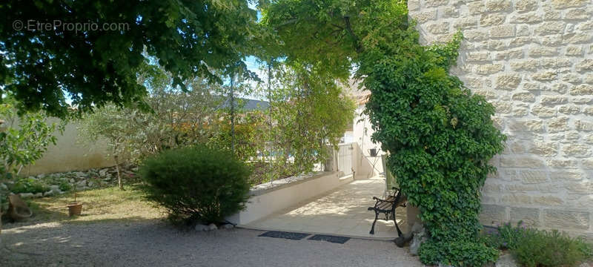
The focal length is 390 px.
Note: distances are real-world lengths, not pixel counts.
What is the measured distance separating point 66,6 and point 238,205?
3.37m

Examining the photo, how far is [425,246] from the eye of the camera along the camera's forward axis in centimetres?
441

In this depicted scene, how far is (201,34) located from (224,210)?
9.55 ft

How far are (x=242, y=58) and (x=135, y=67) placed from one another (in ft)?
3.81

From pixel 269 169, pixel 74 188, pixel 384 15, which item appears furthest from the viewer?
pixel 74 188

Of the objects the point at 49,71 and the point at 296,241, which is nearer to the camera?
the point at 49,71

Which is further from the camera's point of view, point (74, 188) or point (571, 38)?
point (74, 188)

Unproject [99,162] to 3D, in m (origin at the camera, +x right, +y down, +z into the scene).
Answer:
(-6.12, 0.91, 12.12)

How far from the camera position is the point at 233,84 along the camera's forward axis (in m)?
7.85

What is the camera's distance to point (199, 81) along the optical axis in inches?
338

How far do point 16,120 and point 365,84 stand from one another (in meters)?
8.81

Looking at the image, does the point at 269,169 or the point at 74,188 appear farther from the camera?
the point at 74,188

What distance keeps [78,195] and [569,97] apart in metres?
9.68

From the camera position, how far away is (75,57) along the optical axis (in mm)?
4012

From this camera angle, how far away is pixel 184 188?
17.8 ft

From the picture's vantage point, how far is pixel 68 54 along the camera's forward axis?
13.2ft

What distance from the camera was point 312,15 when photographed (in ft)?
17.6

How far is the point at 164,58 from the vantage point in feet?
11.3

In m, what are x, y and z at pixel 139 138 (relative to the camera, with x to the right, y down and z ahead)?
(-3.36, 0.10, 8.35)

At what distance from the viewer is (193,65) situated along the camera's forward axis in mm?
4004

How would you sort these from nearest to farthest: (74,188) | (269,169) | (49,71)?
(49,71)
(269,169)
(74,188)

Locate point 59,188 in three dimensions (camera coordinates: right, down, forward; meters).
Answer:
(-5.84, 1.34, 9.60)

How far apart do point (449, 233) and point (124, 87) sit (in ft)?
13.2
